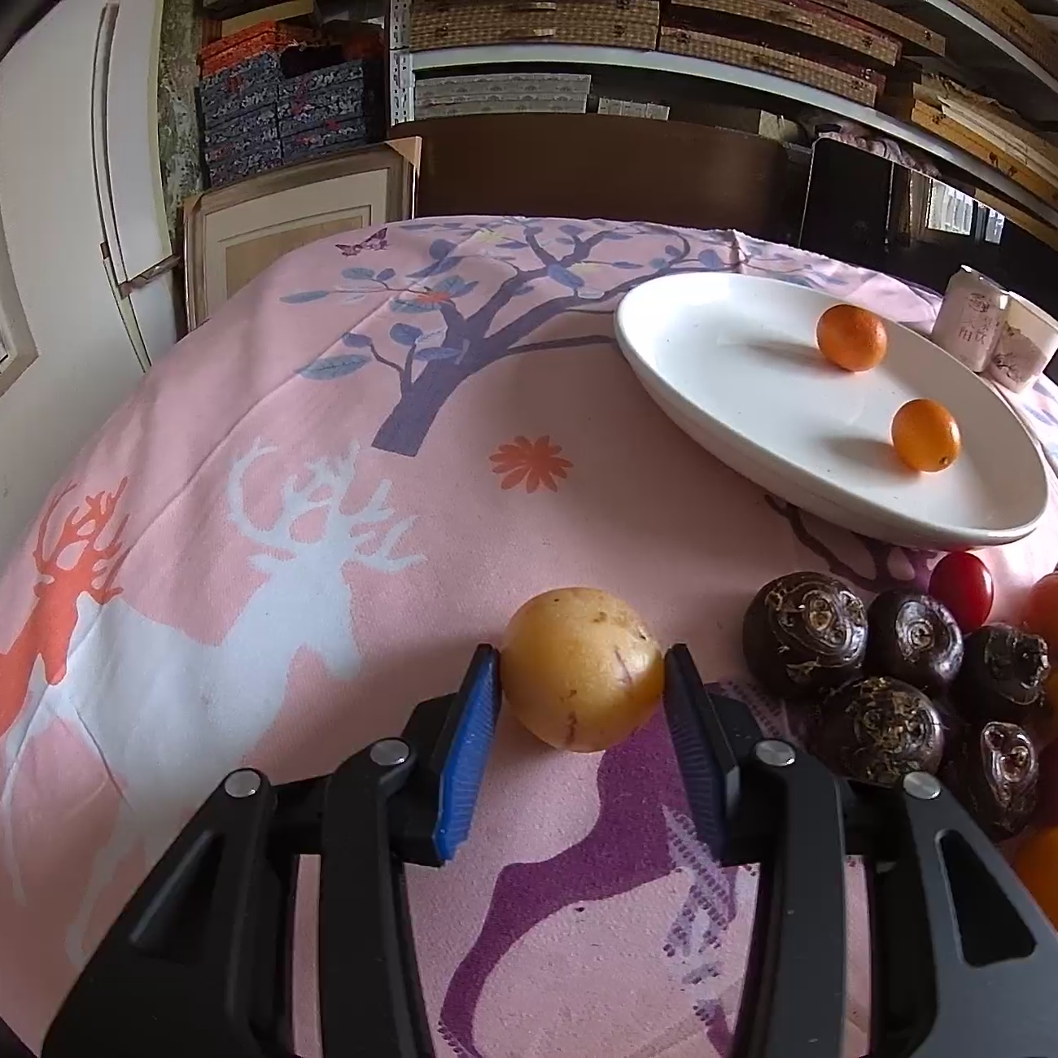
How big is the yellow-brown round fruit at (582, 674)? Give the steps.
True span ≈ 4.1 cm
Opposite edges: (579, 586), (586, 752)
Span in the image = √((586 - 579)² + (752 - 586)²) = 166 px
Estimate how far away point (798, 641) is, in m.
0.130
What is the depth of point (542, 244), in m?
0.408
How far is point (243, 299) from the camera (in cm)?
31.8
